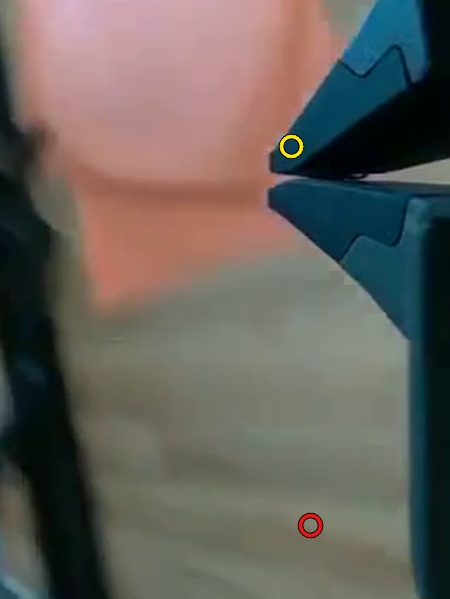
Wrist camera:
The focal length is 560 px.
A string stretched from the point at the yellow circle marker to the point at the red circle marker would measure 292 millimeters.
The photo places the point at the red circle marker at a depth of 338 millimeters.
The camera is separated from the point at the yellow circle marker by 91 millimeters.
